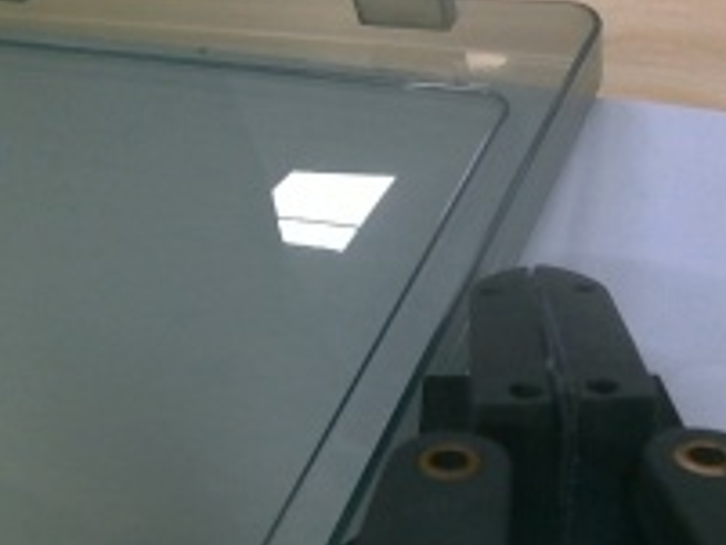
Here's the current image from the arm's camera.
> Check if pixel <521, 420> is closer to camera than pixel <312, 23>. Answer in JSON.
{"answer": true}
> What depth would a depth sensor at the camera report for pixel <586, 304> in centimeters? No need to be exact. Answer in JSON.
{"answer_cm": 9}
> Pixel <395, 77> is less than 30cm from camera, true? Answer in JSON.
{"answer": true}
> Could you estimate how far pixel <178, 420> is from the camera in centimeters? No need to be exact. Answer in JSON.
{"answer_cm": 11}
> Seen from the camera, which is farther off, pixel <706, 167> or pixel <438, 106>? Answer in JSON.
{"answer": "pixel <438, 106>"}
